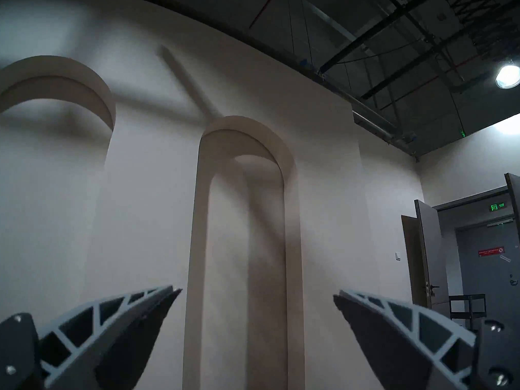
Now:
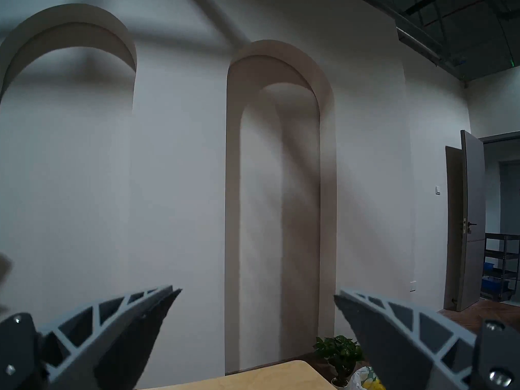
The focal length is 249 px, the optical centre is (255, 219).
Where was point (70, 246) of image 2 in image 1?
[20, 296]
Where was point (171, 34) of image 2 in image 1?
[151, 100]
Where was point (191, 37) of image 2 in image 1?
[169, 106]
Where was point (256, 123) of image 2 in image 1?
[224, 190]
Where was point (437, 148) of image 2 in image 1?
[393, 217]
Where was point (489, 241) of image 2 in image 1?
[453, 303]
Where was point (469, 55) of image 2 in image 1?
[420, 133]
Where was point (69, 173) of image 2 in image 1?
[30, 219]
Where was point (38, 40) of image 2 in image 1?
[23, 85]
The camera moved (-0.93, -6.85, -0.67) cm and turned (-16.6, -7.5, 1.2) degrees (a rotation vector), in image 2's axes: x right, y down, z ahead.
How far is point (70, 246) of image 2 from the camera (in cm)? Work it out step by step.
In image 1: (20, 296)
Lens distortion: too large to triangulate
Depth by eye ~ 123.5 cm
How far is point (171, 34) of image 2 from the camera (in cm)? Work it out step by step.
In image 1: (151, 100)
Lens distortion: too large to triangulate
Depth by eye ~ 125.3 cm
